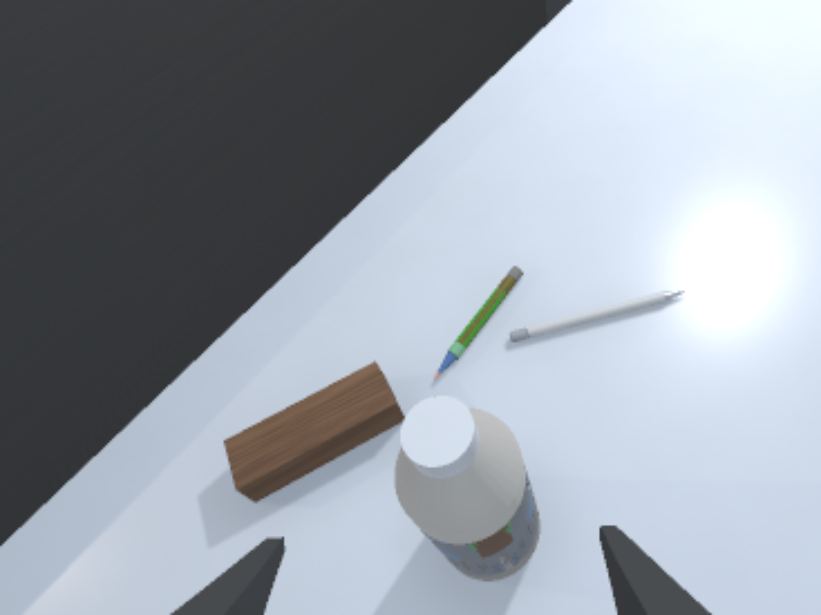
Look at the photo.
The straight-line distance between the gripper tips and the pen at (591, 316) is 27 centimetres.
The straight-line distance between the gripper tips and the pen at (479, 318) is 27 centimetres.
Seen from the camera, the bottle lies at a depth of 24 centimetres.
